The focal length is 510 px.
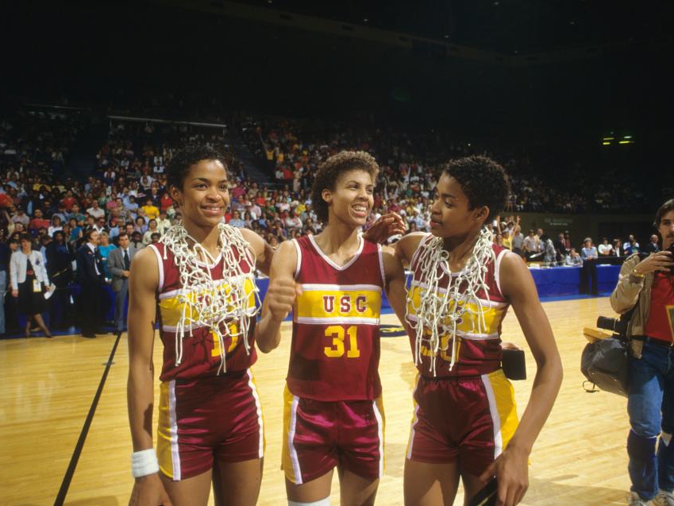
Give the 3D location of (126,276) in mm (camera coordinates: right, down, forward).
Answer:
(-3409, 386, 8344)

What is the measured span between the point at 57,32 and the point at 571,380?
18873mm

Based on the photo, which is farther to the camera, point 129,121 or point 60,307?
point 129,121

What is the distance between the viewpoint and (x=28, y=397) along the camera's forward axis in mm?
5223

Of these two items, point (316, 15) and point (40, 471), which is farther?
point (316, 15)

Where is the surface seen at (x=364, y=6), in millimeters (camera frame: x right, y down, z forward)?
(1017, -8999, 18828)

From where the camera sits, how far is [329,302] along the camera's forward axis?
2059mm

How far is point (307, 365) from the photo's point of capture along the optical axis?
2.02 m

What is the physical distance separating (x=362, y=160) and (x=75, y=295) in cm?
783

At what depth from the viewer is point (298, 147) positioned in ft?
59.3

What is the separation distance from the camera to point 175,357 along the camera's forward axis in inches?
79.1

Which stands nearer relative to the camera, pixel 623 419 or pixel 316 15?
pixel 623 419

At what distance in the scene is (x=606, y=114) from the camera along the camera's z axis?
77.8 feet

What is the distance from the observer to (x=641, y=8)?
18624 millimetres

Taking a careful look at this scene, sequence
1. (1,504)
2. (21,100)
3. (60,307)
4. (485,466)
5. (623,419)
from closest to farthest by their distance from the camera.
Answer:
(485,466), (1,504), (623,419), (60,307), (21,100)

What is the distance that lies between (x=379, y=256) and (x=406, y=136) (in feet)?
67.7

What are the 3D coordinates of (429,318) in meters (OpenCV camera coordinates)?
(0.35, 0.25, 1.96)

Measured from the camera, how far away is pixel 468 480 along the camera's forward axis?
6.16ft

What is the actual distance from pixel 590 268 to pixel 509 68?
15.2 m

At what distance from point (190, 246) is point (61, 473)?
2529 mm

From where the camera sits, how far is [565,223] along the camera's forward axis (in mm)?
20562

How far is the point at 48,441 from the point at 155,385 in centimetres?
158

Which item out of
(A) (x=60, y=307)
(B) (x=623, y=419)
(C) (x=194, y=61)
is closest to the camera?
(B) (x=623, y=419)
